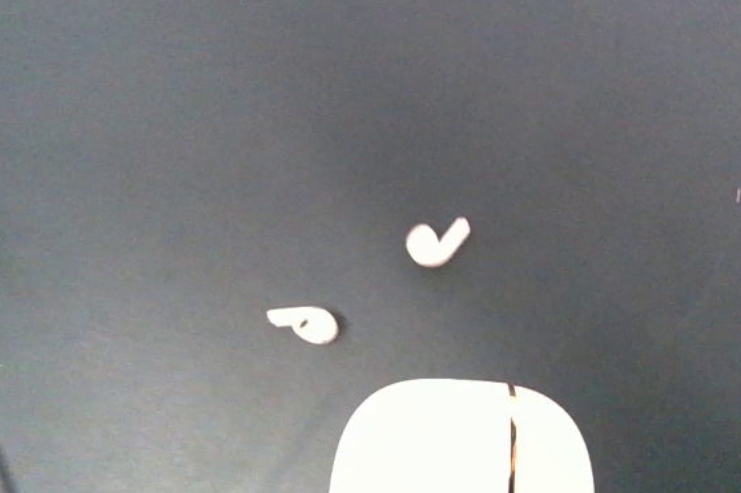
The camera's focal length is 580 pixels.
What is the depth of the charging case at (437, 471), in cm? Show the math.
Physical size ≈ 4.2 cm
Edge pixels: (333, 471), (591, 471)
Size in the image = 591 - 333 = 258 px
Distance from the camera = focal length * physical size / size in the image = 580 * 4.2 / 258 = 9.4 cm
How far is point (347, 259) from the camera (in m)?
0.273
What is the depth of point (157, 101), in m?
0.323
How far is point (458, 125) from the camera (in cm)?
30.4
